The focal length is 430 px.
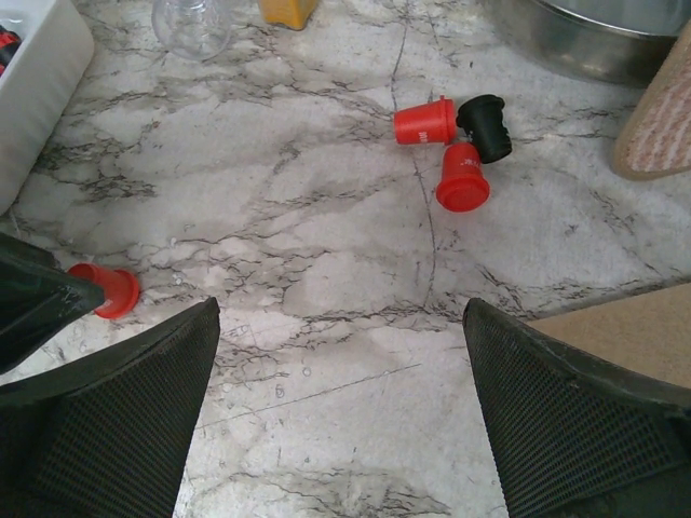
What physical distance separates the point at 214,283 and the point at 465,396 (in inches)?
7.53

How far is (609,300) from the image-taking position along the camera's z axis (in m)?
0.28

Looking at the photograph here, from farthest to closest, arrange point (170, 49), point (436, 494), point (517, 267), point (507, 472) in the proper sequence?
point (170, 49), point (517, 267), point (436, 494), point (507, 472)

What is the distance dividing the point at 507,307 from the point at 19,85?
396 millimetres

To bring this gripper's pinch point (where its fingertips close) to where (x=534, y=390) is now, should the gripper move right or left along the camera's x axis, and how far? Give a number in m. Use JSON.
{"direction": "right", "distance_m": 0.047}

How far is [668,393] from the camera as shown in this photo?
7.0 cm

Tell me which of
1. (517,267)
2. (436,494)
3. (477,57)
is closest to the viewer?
(436,494)

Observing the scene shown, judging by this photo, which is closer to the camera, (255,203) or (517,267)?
(517,267)

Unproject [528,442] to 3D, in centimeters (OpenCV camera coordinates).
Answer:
(4.2, 4.2, 9.8)

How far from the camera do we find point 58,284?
0.24 meters

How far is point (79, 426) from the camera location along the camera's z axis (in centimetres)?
7.1

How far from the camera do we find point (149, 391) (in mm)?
96

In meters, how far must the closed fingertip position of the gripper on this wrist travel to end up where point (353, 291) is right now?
0.15

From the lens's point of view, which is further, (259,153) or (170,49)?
(170,49)

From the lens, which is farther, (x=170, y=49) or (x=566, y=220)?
(x=170, y=49)

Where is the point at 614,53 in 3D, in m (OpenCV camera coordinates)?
(0.185, -0.144, 0.290)

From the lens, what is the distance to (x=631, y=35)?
262 millimetres

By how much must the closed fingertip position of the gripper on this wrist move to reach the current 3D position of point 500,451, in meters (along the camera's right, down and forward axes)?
(0.047, 0.034, -0.034)

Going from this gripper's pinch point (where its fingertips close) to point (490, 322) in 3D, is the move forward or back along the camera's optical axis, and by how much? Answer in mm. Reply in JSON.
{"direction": "back", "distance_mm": 26}

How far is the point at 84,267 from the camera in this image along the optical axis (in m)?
0.28

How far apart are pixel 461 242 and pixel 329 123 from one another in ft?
0.48

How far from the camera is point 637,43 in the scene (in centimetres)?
27.3

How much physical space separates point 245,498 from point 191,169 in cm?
24.6

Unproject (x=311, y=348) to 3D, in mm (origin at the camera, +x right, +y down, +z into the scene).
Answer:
(-25, 59, 289)

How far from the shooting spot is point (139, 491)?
3.59 inches

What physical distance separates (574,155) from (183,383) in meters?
0.32

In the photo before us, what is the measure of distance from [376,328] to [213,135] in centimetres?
21.2
